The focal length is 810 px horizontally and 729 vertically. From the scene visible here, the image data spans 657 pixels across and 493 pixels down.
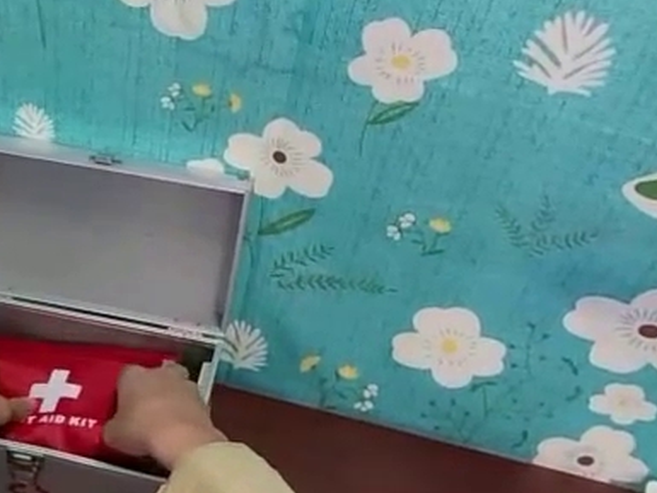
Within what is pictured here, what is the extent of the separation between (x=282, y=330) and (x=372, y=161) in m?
0.23

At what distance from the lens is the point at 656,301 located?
27.00 inches

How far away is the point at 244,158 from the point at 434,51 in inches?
7.59

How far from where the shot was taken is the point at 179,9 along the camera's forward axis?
0.57 meters

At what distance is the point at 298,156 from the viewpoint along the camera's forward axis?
664 mm

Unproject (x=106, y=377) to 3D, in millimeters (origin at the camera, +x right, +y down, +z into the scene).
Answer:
(-192, 127, 691)

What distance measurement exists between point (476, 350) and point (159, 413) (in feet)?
1.05

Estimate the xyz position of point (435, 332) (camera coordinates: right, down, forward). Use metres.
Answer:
(0.091, 0.083, 0.751)

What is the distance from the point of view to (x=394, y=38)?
56.4cm

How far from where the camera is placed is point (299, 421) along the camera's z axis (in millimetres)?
883

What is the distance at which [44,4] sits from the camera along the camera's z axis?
1.910ft

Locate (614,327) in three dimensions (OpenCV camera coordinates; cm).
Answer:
(22.6, 7.0, 71.2)

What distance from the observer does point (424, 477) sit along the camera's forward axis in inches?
35.31

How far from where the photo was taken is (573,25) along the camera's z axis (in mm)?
538

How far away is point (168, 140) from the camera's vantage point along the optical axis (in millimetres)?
665
